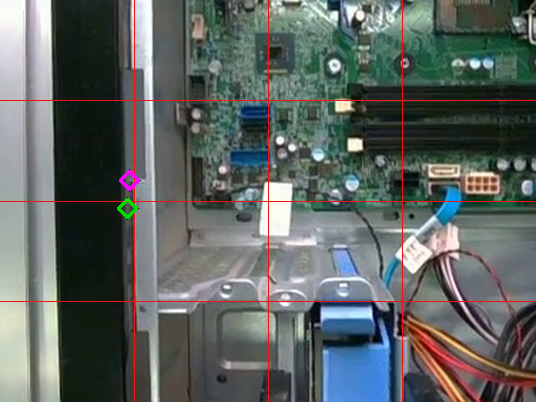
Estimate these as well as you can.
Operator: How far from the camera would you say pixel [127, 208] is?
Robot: approx. 165 mm
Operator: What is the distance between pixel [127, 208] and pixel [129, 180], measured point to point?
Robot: approx. 8 mm
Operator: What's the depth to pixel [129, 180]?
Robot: approx. 166 mm
